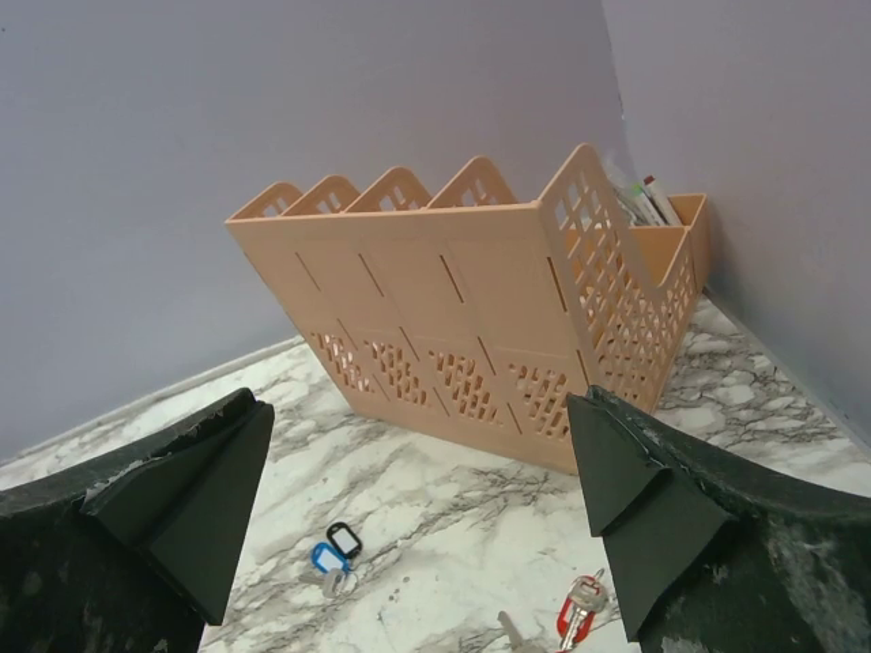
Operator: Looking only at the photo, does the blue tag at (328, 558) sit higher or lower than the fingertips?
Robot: Lower.
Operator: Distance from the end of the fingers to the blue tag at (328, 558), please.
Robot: About 40.7 cm.
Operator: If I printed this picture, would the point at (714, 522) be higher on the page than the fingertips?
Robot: No.
